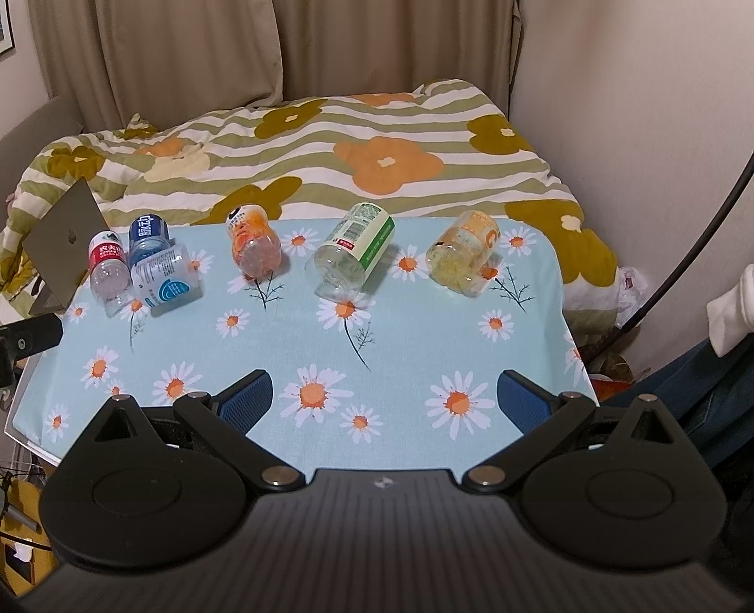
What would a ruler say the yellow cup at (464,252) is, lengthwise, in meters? 0.092 meters
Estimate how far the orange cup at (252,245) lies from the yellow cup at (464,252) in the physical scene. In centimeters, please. 22.6 centimeters
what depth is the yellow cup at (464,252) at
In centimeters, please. 34.7 centimeters
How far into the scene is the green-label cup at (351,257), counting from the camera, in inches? 13.6 inches
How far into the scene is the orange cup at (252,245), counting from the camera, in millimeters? 364 millimeters
